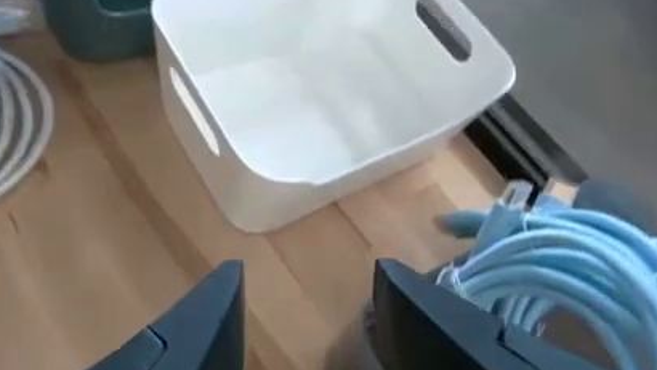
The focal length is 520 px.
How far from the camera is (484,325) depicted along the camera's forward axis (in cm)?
7.6

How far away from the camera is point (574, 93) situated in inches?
74.45

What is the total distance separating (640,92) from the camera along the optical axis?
6.576 ft

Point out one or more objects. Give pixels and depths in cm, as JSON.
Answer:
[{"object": "white bin", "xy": [322, 76], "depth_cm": 39.7}]

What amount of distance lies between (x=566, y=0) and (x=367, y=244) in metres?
2.166

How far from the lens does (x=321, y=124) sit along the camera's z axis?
373mm

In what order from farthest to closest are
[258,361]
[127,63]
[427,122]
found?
[427,122], [127,63], [258,361]

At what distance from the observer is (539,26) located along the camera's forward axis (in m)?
2.022

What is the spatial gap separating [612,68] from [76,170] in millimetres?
2136

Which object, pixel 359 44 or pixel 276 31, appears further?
pixel 359 44

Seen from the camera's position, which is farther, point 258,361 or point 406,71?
point 406,71

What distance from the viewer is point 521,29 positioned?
77.90 inches

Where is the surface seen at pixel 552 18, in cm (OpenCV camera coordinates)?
(83.5, -62.7, 207.4)

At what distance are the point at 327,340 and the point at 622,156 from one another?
1794 millimetres

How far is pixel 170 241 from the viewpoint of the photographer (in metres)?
0.297

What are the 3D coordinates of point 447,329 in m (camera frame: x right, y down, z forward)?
(0.017, 0.021, 0.075)

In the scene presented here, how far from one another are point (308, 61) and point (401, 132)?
88mm

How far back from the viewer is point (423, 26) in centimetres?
38.2
